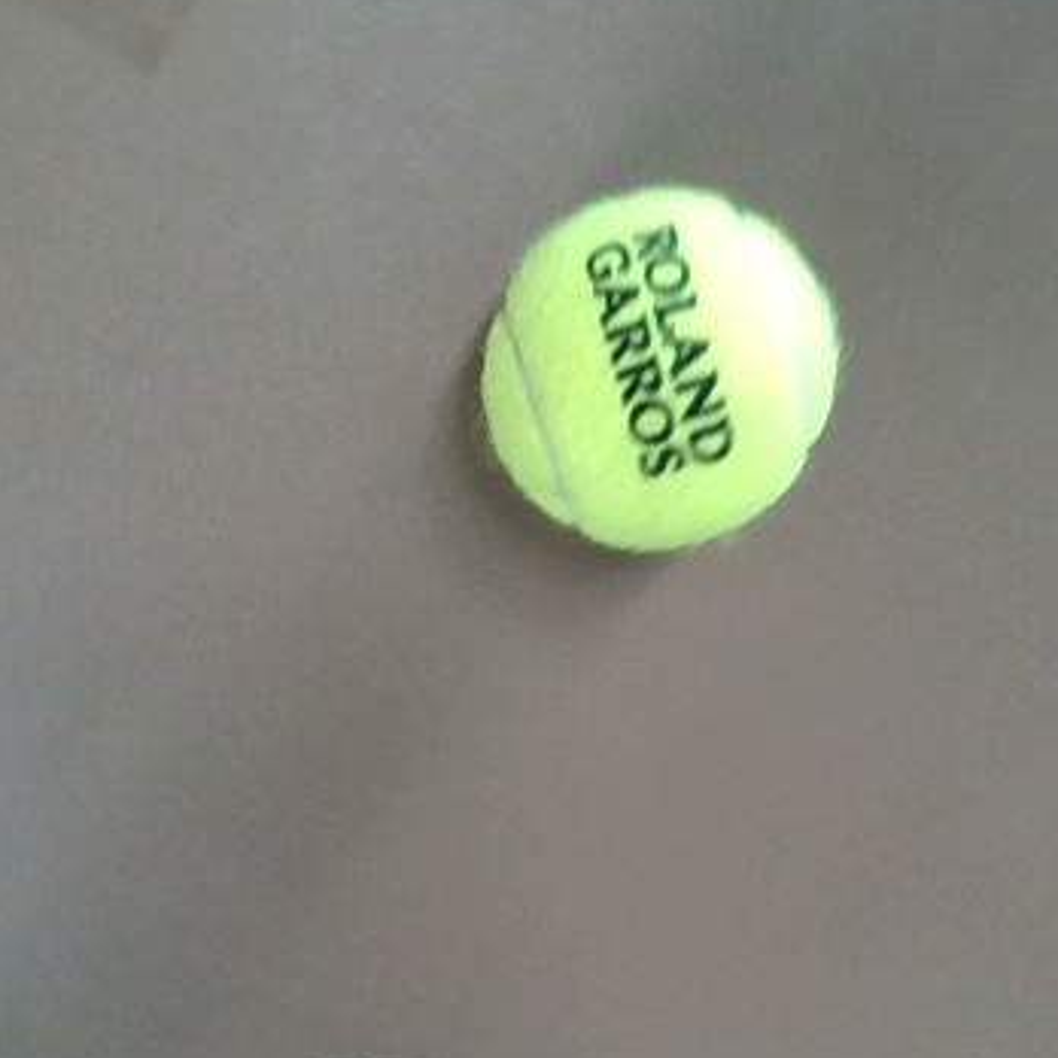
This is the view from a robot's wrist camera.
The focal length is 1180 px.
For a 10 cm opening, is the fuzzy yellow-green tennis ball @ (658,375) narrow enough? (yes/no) yes
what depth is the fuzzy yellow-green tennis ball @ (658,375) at 20.8 cm
